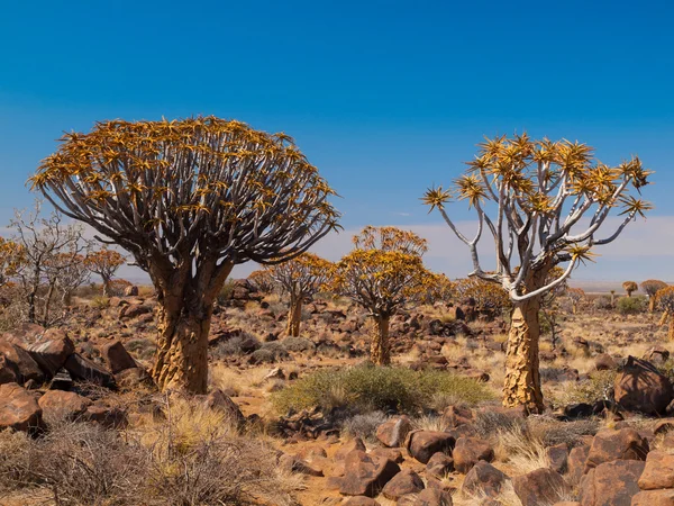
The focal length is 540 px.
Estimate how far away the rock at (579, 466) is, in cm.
545.3
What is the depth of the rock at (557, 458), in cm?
601.2
